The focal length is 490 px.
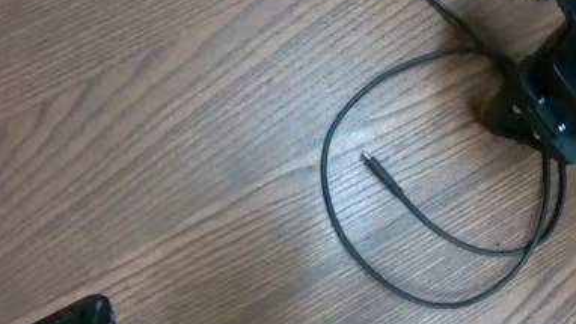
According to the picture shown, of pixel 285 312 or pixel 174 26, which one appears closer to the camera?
pixel 285 312

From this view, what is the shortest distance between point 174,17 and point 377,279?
0.785ft

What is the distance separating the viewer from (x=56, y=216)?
354mm

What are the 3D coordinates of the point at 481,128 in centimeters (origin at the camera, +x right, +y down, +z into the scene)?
(14.6, -2.5, 35.3)

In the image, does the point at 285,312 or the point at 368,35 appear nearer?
the point at 285,312

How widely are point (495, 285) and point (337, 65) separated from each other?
19.9 cm

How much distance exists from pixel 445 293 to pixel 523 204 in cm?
8.9

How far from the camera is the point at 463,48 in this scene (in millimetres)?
361

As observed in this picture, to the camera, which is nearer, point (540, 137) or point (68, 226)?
point (540, 137)

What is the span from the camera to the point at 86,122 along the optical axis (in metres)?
0.36

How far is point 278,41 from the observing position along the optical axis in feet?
1.20

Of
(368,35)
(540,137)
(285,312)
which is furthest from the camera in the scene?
(368,35)

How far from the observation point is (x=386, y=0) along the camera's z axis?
368 millimetres

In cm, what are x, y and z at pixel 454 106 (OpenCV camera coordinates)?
(12.6, -4.2, 35.6)

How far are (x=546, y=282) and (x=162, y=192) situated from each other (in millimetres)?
284

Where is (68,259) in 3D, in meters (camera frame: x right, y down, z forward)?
(-0.143, 0.065, 0.350)

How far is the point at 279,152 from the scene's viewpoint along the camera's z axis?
35.5 centimetres

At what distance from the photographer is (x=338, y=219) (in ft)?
1.14

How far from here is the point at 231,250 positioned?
1.141ft

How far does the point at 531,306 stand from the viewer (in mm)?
336

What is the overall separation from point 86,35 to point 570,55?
0.32m

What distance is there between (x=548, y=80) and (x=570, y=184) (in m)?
0.13

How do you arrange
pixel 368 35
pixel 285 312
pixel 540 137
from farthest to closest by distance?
pixel 368 35 → pixel 285 312 → pixel 540 137
